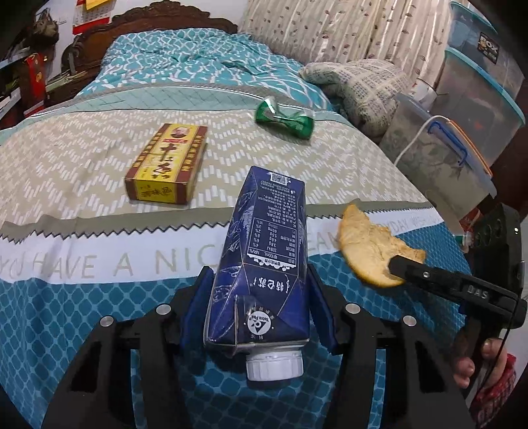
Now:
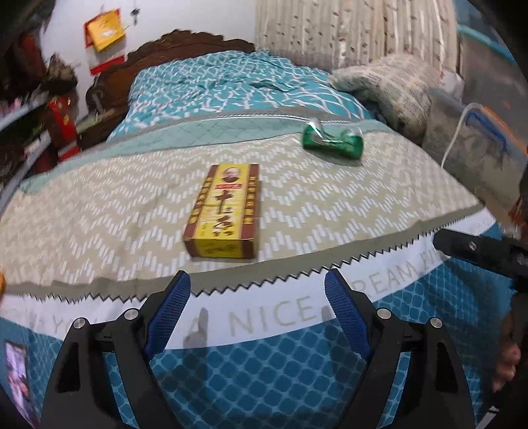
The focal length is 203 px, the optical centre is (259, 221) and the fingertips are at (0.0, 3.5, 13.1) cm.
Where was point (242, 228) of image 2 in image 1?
[178, 174]
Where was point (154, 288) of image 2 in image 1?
[92, 226]
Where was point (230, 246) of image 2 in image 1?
[165, 189]
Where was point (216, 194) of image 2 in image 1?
[162, 145]
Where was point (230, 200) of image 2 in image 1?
[173, 151]
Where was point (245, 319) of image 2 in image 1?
[170, 258]
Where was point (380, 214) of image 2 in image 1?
[318, 187]
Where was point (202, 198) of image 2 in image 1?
[148, 148]
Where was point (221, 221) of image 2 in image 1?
[161, 166]
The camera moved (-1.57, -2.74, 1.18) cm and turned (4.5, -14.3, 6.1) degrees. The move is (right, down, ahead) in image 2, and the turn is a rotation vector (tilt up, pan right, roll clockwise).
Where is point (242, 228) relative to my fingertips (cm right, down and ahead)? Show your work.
In image 1: (178, 174)
Lens distortion: too large to triangulate
Depth: about 16.1 cm
Right of the camera = (x - centre x) * depth / focal length = (242 - 259) * 16.1 / 203 = -1.3 cm
Down from the camera = (y - centre y) * depth / focal length = (228 - 221) * 16.1 / 203 = 0.6 cm
Offset = (right, down, depth) - fingertips = (-1.3, 0.6, 16.1) - (0.0, 3.5, 13.1) = (-1.3, -2.9, 3.0) cm
Between the fingers? no
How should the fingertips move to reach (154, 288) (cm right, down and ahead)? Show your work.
In image 1: (92, 226)
Lens distortion: too large to triangulate
Depth: about 14.5 cm
Right of the camera: about -8.6 cm
Down from the camera: about 5.5 cm
Offset = (right, down, depth) - fingertips = (-8.6, 5.5, 14.5) - (0.0, 3.5, 13.1) = (-8.6, 2.0, 1.4) cm
Between the fingers? no
